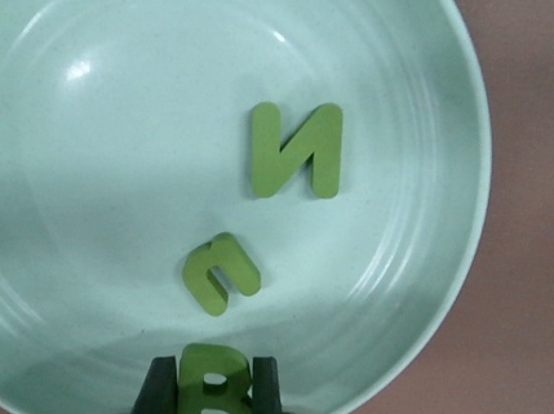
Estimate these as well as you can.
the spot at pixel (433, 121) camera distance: 16.1 cm
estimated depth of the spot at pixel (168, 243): 18.1 cm
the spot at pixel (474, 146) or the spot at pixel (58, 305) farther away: The spot at pixel (58, 305)
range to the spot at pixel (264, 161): 16.5 cm
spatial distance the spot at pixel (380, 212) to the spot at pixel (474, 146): 3.9 cm
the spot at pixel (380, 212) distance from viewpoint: 17.7 cm
